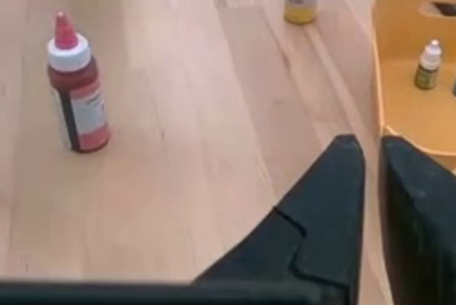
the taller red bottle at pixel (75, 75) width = 3.3 cm.
